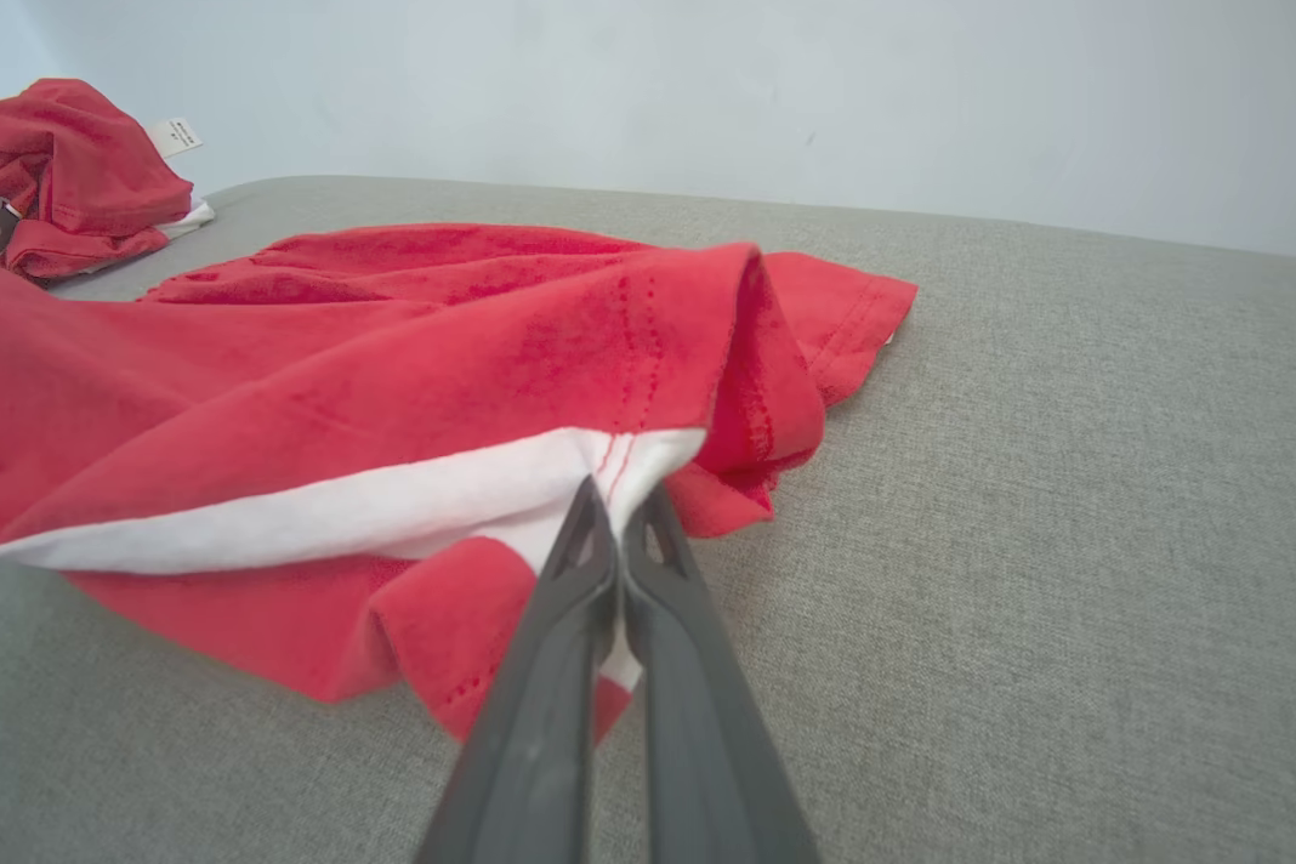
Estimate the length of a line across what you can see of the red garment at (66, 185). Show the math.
Real size ≈ 11.4 cm
Edges: (9, 99), (115, 260)
Size in pixels = sqrt((115 - 9)^2 + (260 - 99)^2) = 193 px
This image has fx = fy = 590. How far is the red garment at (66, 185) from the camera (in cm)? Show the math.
Depth = focal length * real size / size in pixels = 590 * 11.4 / 193 = 34.8 cm
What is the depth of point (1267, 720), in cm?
13.2
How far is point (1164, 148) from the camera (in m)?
0.41
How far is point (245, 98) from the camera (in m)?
0.74
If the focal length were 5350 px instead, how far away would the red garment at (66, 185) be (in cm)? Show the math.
Depth = focal length * real size / size in pixels = 5350 * 11.4 / 193 = 316.0 cm
